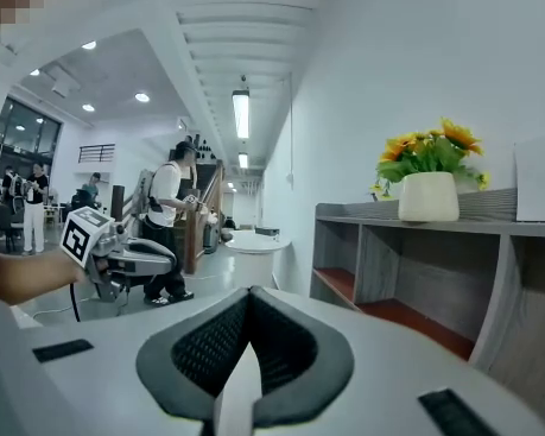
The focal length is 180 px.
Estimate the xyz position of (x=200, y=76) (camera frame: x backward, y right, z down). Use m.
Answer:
(-1.563, -0.782, -1.581)

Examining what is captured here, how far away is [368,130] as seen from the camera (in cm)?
51.0

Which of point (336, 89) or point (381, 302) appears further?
point (336, 89)

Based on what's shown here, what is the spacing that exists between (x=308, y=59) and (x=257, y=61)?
0.662 metres

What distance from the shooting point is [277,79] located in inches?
64.61

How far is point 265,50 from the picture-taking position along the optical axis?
1268 mm

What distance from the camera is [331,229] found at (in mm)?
691

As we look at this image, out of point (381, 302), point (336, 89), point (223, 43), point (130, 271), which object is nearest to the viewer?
point (130, 271)

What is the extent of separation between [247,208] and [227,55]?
7.183 ft

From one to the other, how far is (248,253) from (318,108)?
3.358 feet

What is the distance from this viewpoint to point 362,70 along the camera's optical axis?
491 millimetres

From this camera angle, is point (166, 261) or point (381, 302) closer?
point (166, 261)

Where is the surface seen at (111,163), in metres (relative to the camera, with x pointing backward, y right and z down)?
(-2.415, -2.907, -0.955)

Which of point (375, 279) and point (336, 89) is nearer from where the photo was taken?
point (375, 279)

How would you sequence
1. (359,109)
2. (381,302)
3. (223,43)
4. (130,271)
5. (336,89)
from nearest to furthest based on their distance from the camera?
1. (130,271)
2. (381,302)
3. (359,109)
4. (336,89)
5. (223,43)

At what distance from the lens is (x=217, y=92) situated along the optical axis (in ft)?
6.041

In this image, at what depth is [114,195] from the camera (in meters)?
2.191

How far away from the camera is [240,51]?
127.6 centimetres

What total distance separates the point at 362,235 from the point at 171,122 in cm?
365.3

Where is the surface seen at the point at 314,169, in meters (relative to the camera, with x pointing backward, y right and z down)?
(-1.016, 0.245, -0.280)

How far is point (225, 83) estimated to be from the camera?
5.612 feet

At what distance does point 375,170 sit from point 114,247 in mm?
636

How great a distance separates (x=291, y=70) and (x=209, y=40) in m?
0.857
